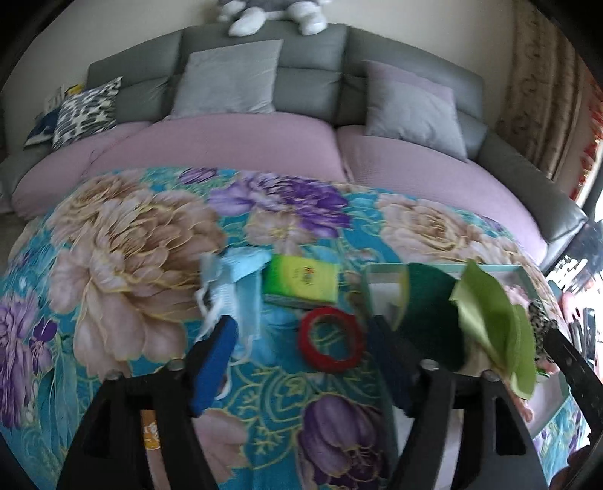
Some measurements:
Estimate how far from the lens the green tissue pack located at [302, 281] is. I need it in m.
approximately 0.201m
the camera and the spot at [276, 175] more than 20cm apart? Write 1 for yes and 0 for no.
1
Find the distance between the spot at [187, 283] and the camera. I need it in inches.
approximately 8.1in
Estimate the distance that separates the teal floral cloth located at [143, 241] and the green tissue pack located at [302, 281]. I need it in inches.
approximately 7.8in
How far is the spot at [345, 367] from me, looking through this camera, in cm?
approximately 16.2cm
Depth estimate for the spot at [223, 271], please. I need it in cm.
approximately 15.4cm
